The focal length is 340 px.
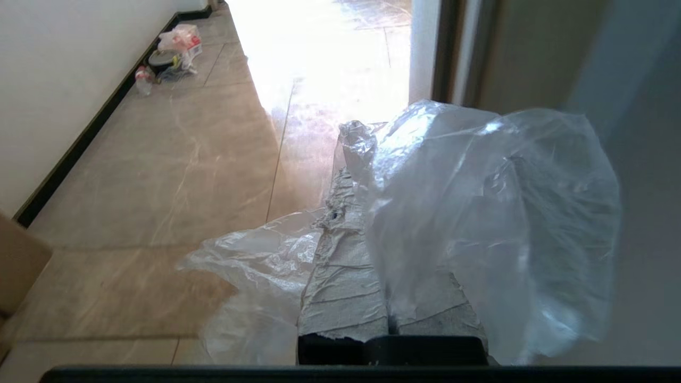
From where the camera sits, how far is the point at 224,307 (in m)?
0.810

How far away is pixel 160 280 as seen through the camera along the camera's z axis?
88.3 cm

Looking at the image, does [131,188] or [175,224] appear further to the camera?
[131,188]

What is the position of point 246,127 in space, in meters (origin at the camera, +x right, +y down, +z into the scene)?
(-0.354, -0.244, 1.276)

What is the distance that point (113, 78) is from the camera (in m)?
1.481

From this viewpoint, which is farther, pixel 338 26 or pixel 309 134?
pixel 338 26

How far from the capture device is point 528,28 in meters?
0.248

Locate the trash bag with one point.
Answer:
(479,213)

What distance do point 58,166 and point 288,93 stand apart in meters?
0.858

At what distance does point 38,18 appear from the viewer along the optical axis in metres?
1.154

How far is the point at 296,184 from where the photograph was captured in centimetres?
105.7

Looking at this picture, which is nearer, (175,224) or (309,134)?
(175,224)

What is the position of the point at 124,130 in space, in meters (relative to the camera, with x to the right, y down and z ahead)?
(-0.861, -0.250, 1.355)

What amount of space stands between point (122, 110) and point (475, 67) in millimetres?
1589

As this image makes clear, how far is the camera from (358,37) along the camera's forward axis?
1664 mm

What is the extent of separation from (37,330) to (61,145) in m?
0.680

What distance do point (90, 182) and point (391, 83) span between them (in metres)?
1.148

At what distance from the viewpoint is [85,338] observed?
79.9cm
